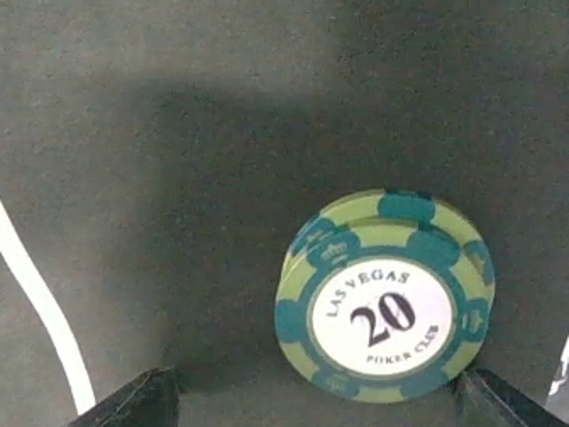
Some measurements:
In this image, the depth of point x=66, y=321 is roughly 5.9 inches.
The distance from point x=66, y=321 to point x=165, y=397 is 1.0 inches.
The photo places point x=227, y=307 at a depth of 5.7 inches.
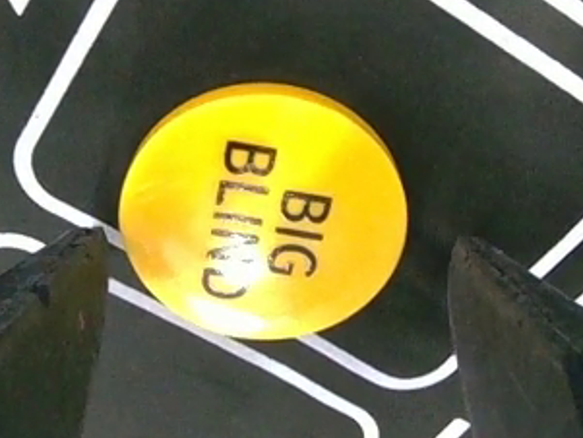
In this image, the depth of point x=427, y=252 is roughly 6.1 inches.
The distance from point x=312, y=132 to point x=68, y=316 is 1.9 inches.
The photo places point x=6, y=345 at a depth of 3.9 inches.
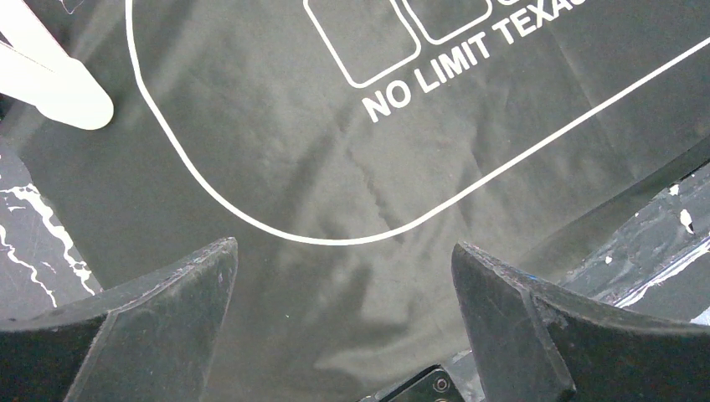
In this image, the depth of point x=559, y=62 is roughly 13.1 inches.
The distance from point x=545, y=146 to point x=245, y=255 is 11.2 inches.
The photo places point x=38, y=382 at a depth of 2.2 inches.
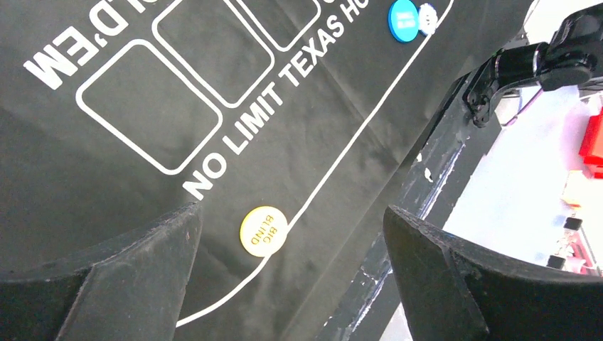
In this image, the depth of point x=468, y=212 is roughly 19.5 inches.
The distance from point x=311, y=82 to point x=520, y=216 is 21.0 inches.
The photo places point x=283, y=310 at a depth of 13.1 inches.
